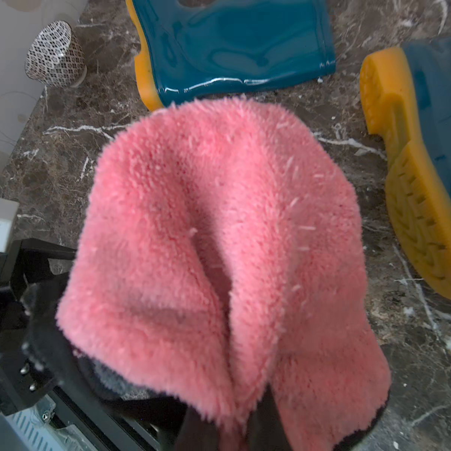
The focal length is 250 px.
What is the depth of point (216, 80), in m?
0.356
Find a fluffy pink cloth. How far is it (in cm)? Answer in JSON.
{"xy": [212, 299], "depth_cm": 7.1}
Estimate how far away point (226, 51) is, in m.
0.353
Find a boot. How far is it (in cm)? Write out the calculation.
Position in the image: (232, 46)
Opposite edges: (136, 55), (330, 30)
Apparent size = √((330 - 136)² + (55 - 30)²) = 196 px
Actual size ≈ 26.9 cm
Distance from the camera = focal length · actual size / apparent size = 250 · 26.9 / 196 = 34.3 cm
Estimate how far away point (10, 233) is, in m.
0.184
